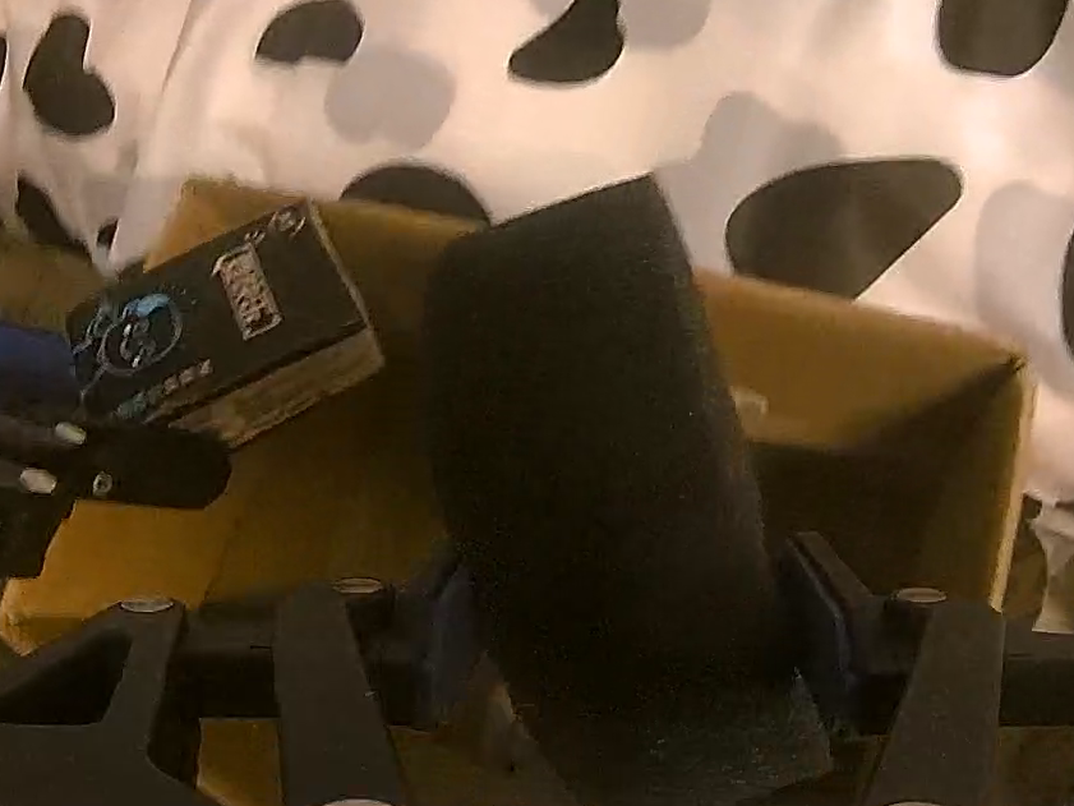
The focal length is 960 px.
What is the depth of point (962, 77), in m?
0.256
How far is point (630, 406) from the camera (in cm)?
11.4
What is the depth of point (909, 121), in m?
0.257
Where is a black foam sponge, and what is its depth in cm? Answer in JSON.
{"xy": [600, 498], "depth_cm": 11.3}
